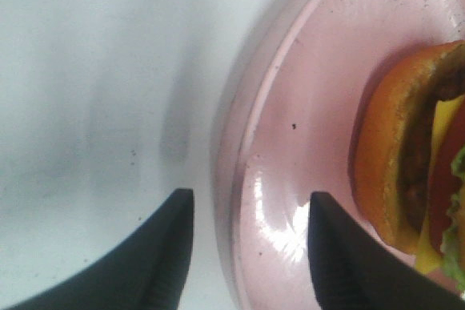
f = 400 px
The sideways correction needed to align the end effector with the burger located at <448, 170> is 6.9 centimeters right.
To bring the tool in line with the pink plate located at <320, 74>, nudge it right.
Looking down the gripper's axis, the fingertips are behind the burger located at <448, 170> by 2.6 centimeters.
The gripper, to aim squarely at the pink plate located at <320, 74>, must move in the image up.
